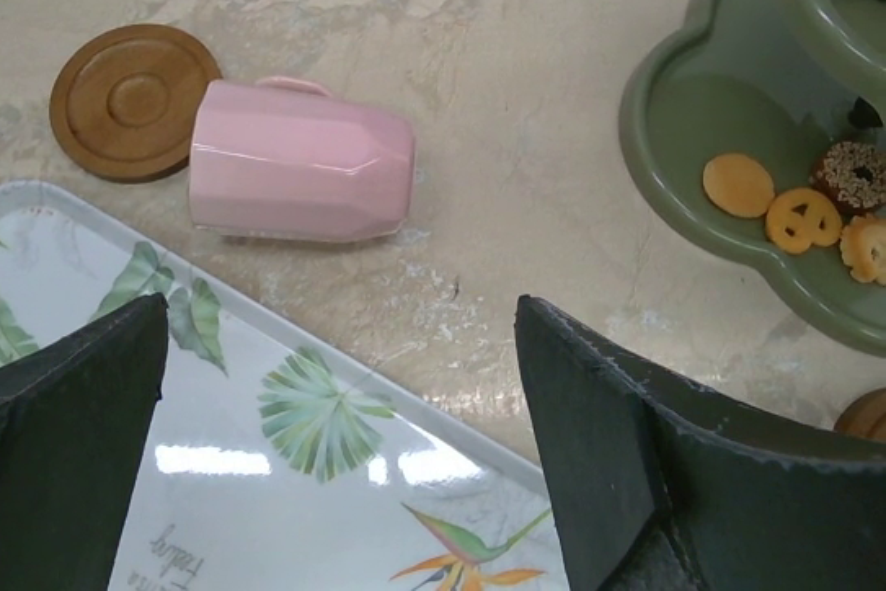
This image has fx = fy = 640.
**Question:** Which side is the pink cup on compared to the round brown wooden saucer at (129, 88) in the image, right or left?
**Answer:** right

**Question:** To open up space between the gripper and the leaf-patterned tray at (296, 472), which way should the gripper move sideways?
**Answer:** right

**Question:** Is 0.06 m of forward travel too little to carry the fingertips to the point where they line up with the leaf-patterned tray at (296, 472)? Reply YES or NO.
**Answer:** NO.

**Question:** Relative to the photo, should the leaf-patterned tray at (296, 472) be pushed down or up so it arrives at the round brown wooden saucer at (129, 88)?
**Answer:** up

